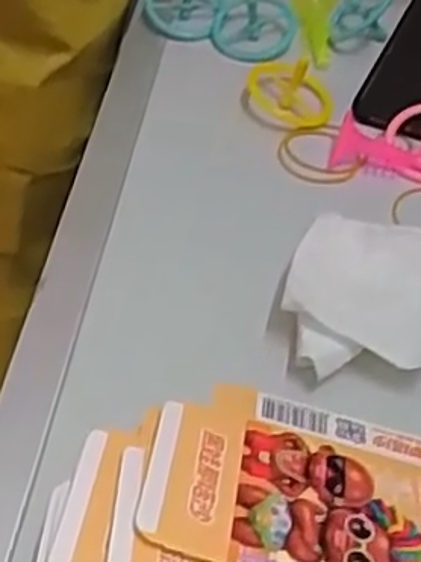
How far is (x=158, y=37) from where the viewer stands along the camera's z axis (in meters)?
0.582

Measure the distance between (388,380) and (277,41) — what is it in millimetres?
257

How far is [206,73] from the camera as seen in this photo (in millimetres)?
566

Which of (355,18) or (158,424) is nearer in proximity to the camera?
(158,424)

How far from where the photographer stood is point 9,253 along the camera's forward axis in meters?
0.624

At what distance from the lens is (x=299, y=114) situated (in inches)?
21.07

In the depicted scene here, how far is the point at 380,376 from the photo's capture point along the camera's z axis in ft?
1.318

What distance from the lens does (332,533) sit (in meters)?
0.298

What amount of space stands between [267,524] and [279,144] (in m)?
0.266

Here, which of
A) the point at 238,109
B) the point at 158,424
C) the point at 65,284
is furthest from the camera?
the point at 238,109

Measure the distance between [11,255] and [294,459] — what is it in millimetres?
351

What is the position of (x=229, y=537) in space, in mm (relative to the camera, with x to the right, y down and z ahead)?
(6, 79, 287)

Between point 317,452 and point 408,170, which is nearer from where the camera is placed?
point 317,452

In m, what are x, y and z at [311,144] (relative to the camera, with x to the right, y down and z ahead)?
(0.054, -0.072, 0.512)

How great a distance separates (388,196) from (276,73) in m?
0.109

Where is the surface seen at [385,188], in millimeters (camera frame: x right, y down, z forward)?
(90, -47, 490)

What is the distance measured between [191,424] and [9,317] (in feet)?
1.187

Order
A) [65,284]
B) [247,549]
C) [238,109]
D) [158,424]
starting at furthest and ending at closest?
[238,109]
[65,284]
[158,424]
[247,549]

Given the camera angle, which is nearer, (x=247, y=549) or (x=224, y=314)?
(x=247, y=549)

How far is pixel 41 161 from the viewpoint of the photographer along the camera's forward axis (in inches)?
22.83

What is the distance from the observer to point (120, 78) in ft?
1.859

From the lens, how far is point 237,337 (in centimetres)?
54.2

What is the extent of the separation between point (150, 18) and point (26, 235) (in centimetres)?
15.5
